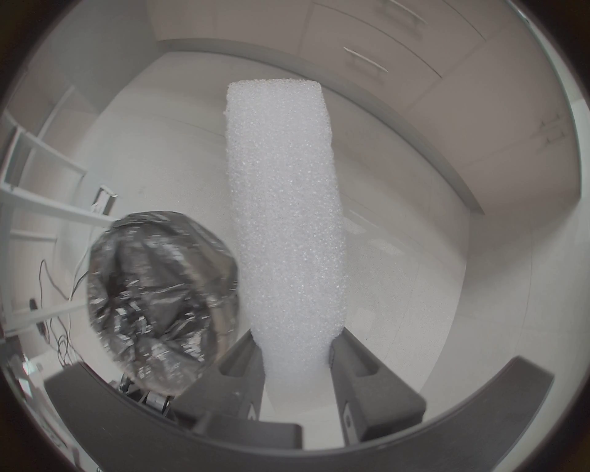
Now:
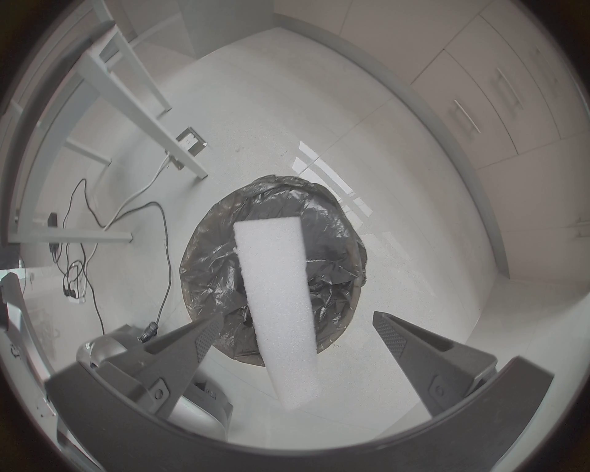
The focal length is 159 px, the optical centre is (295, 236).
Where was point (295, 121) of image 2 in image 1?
[186, 140]
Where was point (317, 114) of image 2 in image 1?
[207, 124]
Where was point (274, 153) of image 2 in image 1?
[172, 180]
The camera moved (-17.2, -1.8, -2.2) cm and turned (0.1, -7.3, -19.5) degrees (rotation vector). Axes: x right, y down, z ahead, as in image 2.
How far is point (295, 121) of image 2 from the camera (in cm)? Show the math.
In image 1: (186, 140)
Lens distortion: too large to triangulate
Depth by eye ~ 44.7 cm
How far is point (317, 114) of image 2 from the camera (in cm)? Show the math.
In image 1: (207, 124)
Lens distortion: too large to triangulate
Depth by eye ~ 45.6 cm
